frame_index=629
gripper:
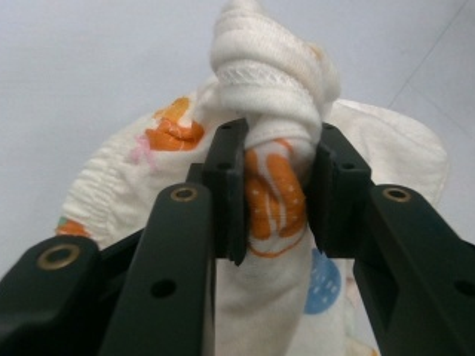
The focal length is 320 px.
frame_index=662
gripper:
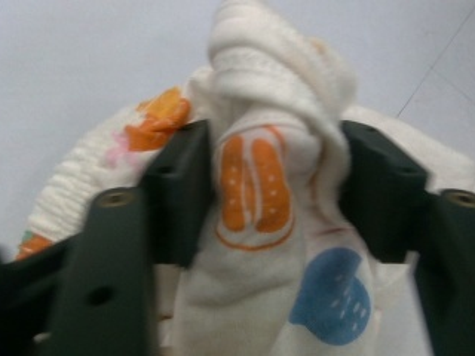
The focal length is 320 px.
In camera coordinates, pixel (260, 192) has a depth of seven centimetres.
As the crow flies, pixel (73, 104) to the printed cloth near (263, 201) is nine centimetres.
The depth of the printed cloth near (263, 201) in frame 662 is seven centimetres.
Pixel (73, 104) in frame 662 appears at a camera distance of thirteen centimetres.
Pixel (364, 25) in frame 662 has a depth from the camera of seventeen centimetres.
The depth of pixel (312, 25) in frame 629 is nineteen centimetres.
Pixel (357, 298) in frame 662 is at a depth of nine centimetres.
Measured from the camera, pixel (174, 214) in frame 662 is seven centimetres away.
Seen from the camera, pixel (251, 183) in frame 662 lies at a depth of seven centimetres.
